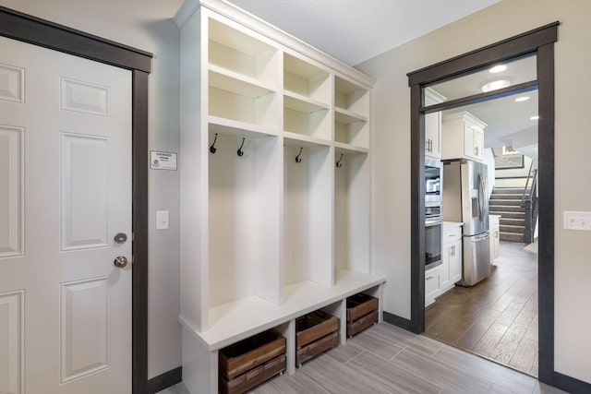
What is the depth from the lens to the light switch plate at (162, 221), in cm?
188.2
